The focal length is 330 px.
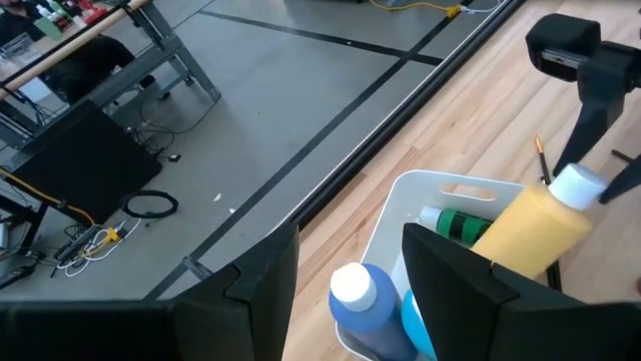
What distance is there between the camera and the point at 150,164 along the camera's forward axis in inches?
87.71

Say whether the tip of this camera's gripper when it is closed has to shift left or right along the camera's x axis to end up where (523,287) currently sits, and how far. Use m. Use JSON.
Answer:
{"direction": "right", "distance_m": 0.028}

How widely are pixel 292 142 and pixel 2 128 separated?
178.6 centimetres

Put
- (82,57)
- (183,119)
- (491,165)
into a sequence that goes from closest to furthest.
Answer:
(491,165) < (82,57) < (183,119)

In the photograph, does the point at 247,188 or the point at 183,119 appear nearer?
the point at 247,188

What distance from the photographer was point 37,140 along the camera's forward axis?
184.7 centimetres

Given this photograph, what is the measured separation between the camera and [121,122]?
8.087ft

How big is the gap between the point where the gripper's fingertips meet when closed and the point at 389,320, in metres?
0.14

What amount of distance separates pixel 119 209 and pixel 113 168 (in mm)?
280

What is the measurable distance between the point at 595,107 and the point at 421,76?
5.926 ft

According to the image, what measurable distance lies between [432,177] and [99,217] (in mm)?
2343

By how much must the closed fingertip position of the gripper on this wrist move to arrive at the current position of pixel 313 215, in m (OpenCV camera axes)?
(-0.023, 0.026, 0.356)

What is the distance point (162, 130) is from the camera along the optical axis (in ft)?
8.54

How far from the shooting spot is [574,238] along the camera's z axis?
0.23 meters

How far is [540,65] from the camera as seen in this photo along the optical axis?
0.28 meters

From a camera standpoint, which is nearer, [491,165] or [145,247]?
[491,165]

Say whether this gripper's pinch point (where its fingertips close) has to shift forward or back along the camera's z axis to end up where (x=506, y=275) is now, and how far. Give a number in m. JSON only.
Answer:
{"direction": "back", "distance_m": 0.042}

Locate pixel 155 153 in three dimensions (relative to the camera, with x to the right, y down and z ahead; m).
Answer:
(-1.240, -0.218, 2.390)

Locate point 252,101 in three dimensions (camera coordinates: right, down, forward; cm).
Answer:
(-52.0, -60.4, 239.9)

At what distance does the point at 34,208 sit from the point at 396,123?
2807 millimetres

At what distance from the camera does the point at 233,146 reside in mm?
2132

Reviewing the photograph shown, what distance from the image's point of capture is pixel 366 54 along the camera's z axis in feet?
7.38

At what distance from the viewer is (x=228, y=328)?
1.99 inches

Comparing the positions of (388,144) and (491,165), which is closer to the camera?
(491,165)

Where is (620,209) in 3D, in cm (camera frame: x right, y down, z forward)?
(30.8, 2.7, 33.3)

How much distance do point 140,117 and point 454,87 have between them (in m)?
2.77

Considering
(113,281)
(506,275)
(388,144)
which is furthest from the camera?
(113,281)
